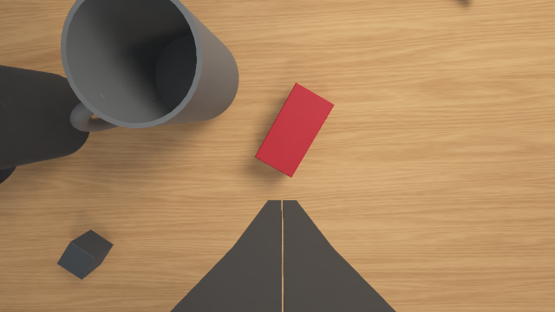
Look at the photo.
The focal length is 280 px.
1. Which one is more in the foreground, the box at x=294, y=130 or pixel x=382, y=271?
That would be the box at x=294, y=130.
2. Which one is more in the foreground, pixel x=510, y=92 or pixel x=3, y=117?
That would be pixel x=3, y=117.
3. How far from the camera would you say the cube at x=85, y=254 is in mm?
260 mm from the camera.
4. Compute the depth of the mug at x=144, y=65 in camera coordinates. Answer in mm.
Roughly 232 mm from the viewpoint.
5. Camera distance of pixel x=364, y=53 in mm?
About 245 mm.
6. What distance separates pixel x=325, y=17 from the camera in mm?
Looks like 242 mm.
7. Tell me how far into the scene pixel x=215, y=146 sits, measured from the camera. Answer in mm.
That's 266 mm.
